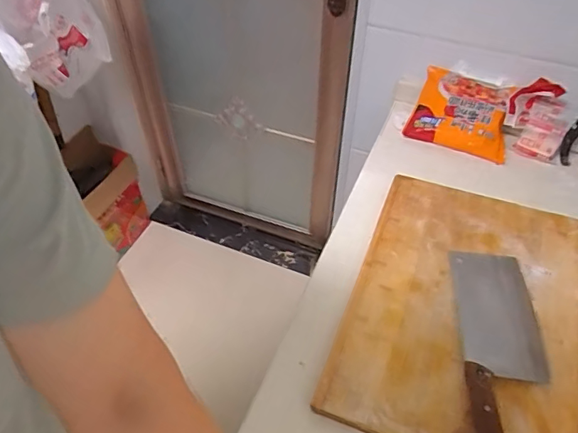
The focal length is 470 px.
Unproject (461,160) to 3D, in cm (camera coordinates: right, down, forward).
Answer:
(32.3, -10.4, 89.7)

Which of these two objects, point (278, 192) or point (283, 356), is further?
point (278, 192)

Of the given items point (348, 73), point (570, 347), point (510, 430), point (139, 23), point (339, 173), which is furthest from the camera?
point (339, 173)

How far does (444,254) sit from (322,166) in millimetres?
836

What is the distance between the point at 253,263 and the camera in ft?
5.345

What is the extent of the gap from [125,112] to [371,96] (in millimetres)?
824

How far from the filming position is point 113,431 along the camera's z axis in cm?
29.3

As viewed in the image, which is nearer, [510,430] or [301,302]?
[510,430]

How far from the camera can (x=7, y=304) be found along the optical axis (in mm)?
237

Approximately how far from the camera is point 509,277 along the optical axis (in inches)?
26.04

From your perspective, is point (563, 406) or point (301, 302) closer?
point (563, 406)

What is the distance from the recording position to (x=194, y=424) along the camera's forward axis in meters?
0.306

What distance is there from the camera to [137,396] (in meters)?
0.296

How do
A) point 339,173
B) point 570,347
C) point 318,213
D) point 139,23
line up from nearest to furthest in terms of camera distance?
point 570,347
point 139,23
point 339,173
point 318,213

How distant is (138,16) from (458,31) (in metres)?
0.826

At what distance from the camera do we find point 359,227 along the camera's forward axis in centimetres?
76.4

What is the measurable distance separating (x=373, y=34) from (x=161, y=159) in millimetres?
945

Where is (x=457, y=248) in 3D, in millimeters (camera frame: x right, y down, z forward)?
(258, 49, 726)

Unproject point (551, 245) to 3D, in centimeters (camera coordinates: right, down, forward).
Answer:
(39.7, 4.4, 72.0)

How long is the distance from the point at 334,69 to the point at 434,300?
2.513ft

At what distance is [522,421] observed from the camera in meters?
0.543

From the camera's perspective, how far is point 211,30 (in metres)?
1.255

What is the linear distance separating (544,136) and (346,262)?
444mm
